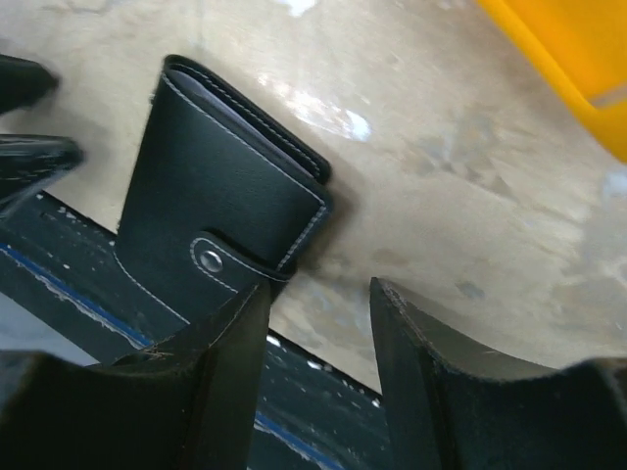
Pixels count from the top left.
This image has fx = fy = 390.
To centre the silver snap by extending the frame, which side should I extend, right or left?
Left.
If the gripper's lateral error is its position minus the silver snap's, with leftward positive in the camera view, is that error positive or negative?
Negative.
